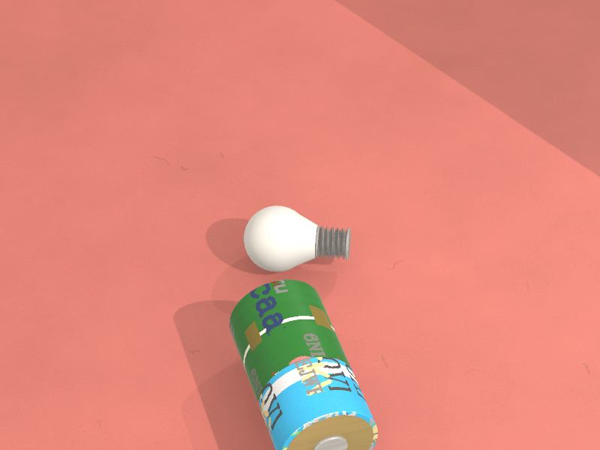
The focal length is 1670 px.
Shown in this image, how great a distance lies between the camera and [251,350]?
55.2 centimetres

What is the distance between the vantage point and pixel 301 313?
1.817 ft

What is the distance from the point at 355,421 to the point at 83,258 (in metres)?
0.142

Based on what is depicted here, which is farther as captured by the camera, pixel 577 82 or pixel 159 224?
pixel 577 82

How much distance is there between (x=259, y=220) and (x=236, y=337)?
54mm

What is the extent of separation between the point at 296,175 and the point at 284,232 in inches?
2.30

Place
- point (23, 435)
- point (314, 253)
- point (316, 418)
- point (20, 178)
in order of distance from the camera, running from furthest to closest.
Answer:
point (20, 178), point (314, 253), point (23, 435), point (316, 418)

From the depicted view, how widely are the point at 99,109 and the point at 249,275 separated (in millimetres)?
114

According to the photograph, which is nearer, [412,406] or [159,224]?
[412,406]

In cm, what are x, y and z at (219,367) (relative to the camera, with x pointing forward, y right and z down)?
(58.0, -2.8, 5.0)

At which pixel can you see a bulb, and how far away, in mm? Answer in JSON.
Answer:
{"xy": [290, 239], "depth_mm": 597}

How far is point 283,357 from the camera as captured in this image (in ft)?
1.774

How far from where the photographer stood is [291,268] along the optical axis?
0.605 m

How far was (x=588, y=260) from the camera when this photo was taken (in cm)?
61.5

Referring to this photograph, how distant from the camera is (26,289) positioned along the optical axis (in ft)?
1.994

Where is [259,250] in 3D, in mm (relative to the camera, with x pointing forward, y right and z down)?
(598, -14, 9)

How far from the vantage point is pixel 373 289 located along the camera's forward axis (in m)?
0.606

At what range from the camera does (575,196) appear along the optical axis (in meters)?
0.639
